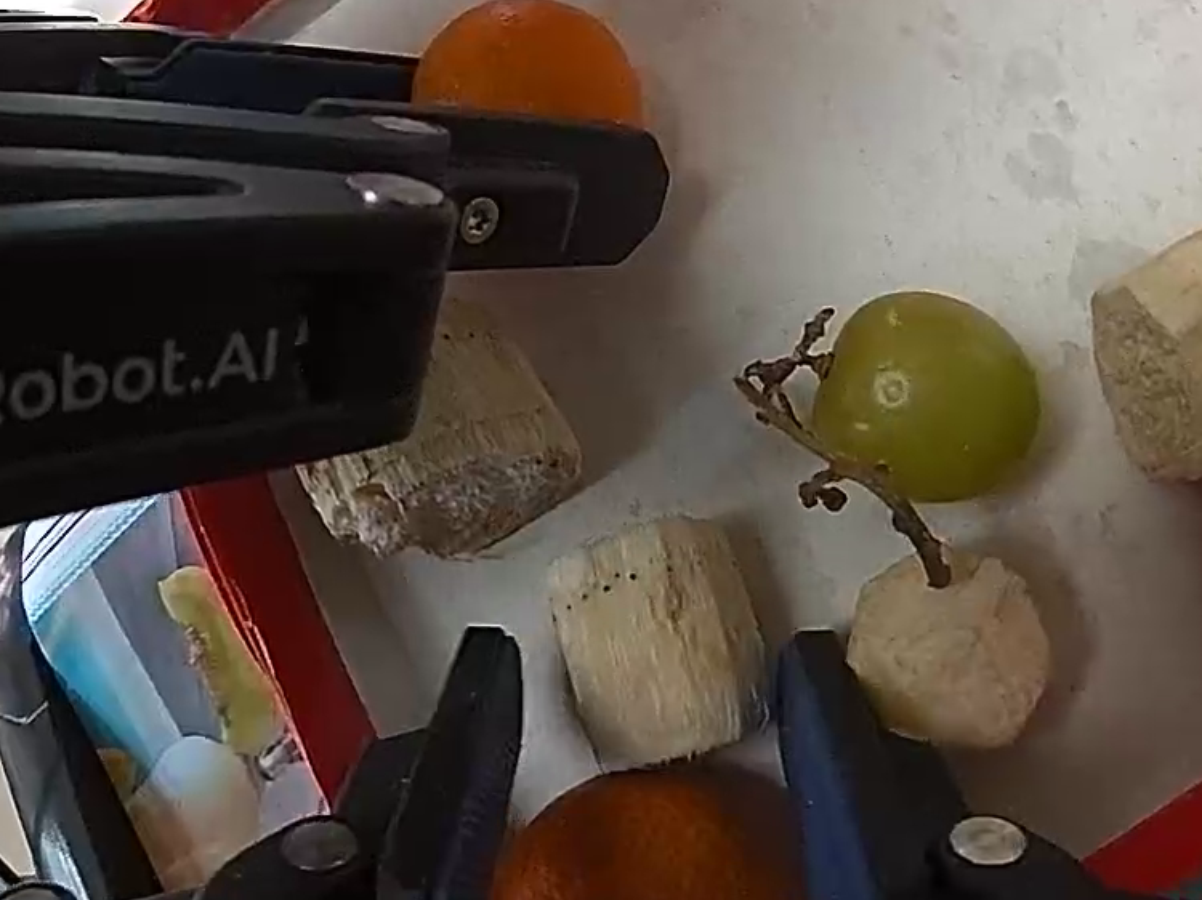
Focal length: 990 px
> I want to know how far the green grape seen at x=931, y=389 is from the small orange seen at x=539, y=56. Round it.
Roughly 7 cm.
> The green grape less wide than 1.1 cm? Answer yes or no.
no
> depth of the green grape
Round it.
Depth: 11 cm.
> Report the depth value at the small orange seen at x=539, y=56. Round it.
Somewhere near 13 cm.
